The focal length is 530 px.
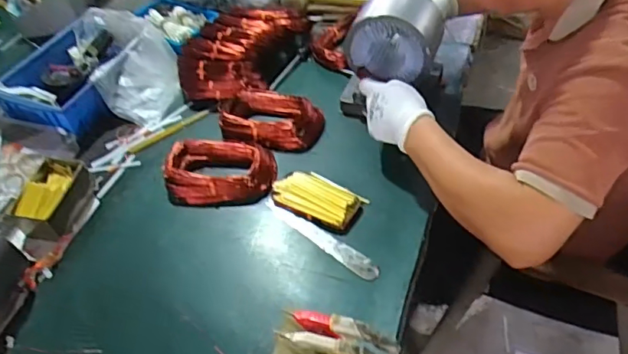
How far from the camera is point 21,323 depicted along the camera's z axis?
2.635ft

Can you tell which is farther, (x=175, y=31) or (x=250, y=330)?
(x=175, y=31)

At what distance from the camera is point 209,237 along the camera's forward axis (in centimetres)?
88.5

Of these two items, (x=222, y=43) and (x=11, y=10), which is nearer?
(x=222, y=43)

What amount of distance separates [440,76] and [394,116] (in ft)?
0.936

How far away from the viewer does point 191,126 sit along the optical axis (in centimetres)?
107.2

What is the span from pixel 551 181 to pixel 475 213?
103mm

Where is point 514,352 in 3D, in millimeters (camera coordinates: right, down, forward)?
(555, 485, 1457)

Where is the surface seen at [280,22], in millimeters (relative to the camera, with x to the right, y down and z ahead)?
(-77, -358, 1221)

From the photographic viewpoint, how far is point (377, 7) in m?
0.934

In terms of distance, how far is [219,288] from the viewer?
2.668 ft

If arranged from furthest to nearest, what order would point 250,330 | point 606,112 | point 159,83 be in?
point 159,83
point 250,330
point 606,112

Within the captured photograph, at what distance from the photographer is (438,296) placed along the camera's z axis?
59.54 inches

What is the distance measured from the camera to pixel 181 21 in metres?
1.280

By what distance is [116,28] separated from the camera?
3.963ft

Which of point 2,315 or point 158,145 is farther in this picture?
point 158,145

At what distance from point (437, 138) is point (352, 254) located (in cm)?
21.5

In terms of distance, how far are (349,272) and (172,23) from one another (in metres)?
0.796

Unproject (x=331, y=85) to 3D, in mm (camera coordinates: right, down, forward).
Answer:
(38, -195, 1119)

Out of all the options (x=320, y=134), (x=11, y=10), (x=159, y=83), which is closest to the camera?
(x=320, y=134)

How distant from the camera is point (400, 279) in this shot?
75.2cm

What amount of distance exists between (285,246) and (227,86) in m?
0.414

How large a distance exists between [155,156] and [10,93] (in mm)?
367
